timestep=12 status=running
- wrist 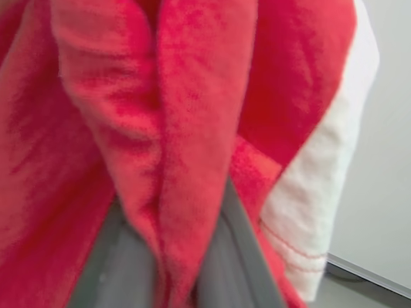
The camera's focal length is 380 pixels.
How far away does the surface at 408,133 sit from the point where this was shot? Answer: ~22.4 inches
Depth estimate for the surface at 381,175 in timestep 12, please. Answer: ~24.4 inches
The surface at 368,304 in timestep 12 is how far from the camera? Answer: ~29.9 inches
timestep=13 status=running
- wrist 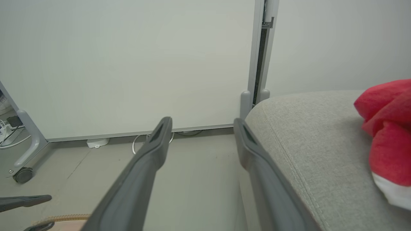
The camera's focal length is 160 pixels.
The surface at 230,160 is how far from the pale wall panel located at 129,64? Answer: ~21.4 inches
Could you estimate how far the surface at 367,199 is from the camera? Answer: ~5.8 inches
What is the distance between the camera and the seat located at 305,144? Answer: ~9.1 inches
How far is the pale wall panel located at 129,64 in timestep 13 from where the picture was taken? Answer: ~22.2 inches
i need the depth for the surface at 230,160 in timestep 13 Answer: ~26.0 inches
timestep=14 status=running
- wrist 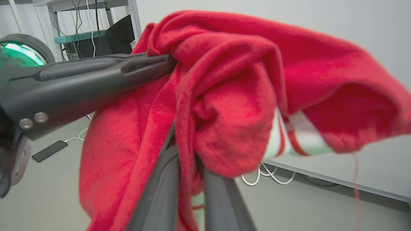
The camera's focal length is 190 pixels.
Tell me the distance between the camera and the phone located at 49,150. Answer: ~38.7 inches
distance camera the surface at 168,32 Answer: ~3.9 inches
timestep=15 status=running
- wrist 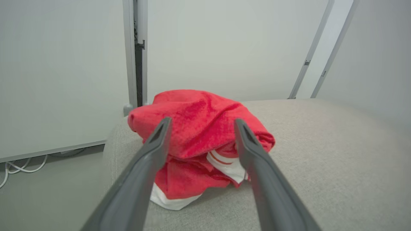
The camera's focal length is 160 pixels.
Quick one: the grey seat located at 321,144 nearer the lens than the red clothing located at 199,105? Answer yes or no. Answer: no
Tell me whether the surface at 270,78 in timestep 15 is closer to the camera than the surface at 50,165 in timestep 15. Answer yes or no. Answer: no
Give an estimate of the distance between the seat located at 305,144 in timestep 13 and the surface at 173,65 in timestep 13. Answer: ~19.3 inches
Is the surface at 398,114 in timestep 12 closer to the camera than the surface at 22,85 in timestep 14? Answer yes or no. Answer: no
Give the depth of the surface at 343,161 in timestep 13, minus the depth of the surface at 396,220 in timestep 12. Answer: -18.0 inches
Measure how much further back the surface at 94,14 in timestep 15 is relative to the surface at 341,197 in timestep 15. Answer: ~9.3 inches
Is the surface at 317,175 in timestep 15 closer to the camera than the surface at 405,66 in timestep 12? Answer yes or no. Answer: yes
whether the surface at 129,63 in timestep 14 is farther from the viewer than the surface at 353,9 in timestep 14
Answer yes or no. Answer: no
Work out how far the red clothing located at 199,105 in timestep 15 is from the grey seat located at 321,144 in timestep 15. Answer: ~13.6 inches
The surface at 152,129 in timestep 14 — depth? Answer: ~3.6 inches
